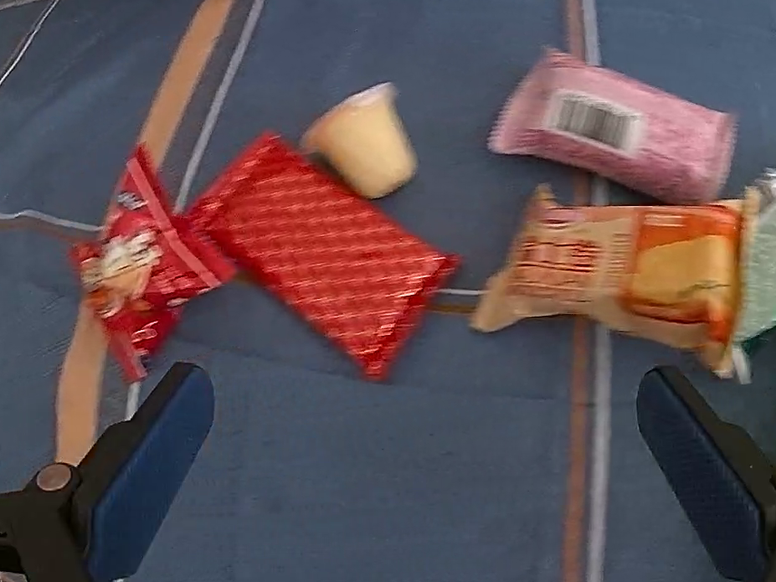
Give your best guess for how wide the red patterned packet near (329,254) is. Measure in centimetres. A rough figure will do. 5
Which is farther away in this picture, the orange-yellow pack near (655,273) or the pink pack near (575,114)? pink pack
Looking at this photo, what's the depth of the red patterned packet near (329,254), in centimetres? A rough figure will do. 21
